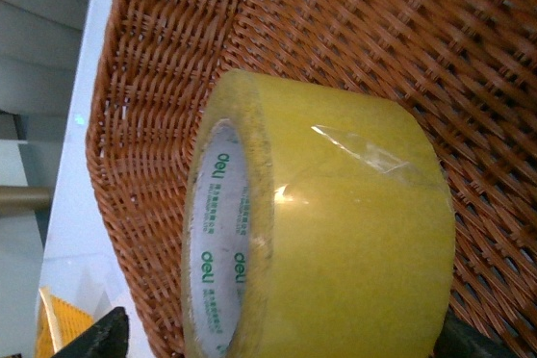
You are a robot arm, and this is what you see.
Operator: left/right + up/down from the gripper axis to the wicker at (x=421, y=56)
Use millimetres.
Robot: 52 to the right; 57 up
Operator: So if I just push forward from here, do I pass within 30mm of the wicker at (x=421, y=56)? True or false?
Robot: False.
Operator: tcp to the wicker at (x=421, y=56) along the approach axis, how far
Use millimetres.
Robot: 69
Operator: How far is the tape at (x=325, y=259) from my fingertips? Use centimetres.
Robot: 2.7
